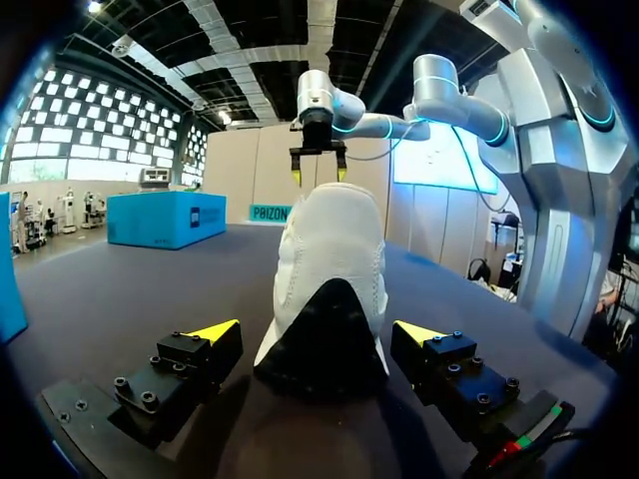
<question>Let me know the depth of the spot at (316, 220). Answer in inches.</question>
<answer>4.0 inches</answer>
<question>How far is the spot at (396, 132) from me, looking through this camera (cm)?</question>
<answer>67.6 centimetres</answer>
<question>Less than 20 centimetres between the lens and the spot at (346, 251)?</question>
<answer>yes</answer>
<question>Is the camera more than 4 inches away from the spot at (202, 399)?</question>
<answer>no</answer>
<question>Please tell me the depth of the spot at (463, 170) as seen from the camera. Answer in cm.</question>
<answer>147.8 centimetres</answer>
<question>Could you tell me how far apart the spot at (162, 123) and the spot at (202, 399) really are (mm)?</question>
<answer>7605 millimetres</answer>
